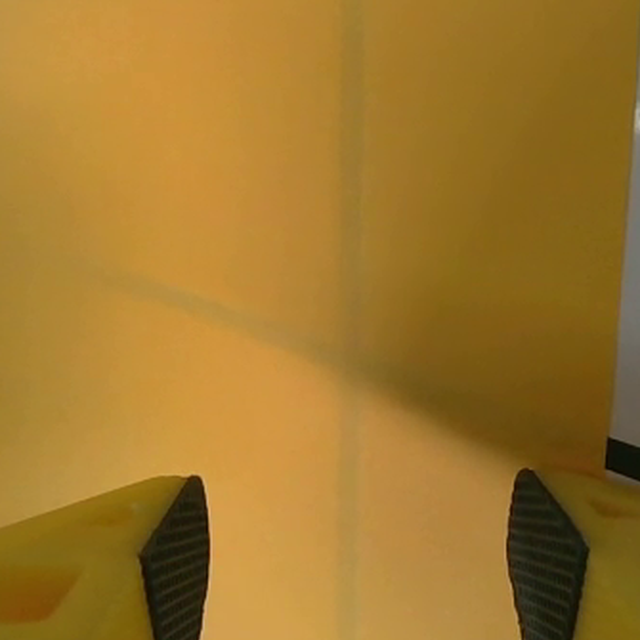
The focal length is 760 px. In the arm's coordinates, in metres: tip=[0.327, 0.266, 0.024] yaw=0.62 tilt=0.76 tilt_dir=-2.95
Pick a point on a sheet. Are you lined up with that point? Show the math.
Sheet: at (213, 247)
Where the gripper would land if lowered straight down: (425, 471)
Error right in the picture ≈ -0.041 m
Error up in the picture ≈ 0.027 m
Picture right, in the arm's axes = (cos(yaw), sin(yaw)) = (cos(0.62), sin(0.62)) = (0.814, 0.581)
Picture up, in the arm's axes = (-sin(yaw), cos(yaw)) = (-0.581, 0.814)
Move = error right · picture right + error up · picture up = -0.041 · (0.814, 0.581) + 0.027 · (-0.581, 0.814) = (-0.049, -0.002) m
Goal = tip + move = (0.327, 0.266) + (-0.049, -0.002) = (0.278, 0.264) m
Distance to move = √((-0.049)² + (-0.002)²) = 0.049 m
Lined up (within 0.02 m)? 0.049 ≥ 0.02, so no
